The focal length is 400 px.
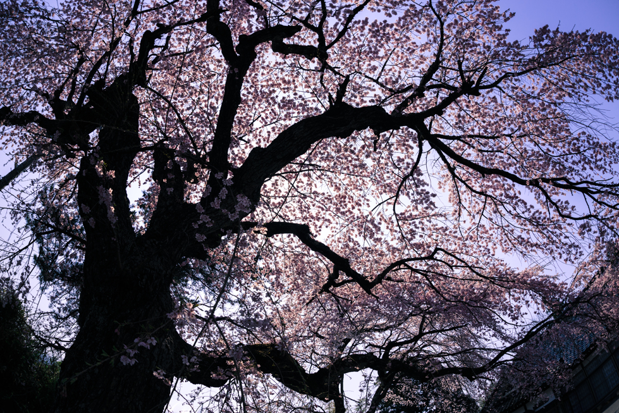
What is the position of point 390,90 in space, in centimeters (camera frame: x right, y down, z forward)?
(142, -205, 697)

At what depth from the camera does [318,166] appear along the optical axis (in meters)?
8.09

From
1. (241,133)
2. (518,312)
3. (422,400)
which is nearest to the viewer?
(241,133)

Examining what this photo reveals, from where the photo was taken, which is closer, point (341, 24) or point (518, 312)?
point (341, 24)

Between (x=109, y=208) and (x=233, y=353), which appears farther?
(x=109, y=208)

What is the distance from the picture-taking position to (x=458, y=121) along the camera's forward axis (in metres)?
8.68

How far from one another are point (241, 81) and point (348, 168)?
4.38 metres

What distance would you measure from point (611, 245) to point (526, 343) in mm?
4770

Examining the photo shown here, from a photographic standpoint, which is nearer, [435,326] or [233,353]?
[233,353]

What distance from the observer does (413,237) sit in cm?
971

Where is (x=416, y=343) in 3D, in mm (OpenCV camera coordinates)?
(2955, 3778, 10955)

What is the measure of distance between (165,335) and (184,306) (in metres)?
0.90

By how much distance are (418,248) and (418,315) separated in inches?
93.1

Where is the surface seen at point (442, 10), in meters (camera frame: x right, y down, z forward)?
(2.23, -3.29, 6.65)

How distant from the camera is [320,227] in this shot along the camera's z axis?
10.5m

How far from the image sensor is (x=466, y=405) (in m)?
15.4

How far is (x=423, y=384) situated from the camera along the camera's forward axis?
51.3ft

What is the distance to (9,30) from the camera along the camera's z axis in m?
7.31

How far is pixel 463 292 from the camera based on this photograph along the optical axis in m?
11.4

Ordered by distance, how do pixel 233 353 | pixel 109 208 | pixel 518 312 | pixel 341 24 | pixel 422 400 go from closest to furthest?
pixel 233 353 < pixel 109 208 < pixel 341 24 < pixel 518 312 < pixel 422 400

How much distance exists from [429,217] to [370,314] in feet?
11.2

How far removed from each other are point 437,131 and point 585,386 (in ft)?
30.2

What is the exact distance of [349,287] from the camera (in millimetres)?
10806
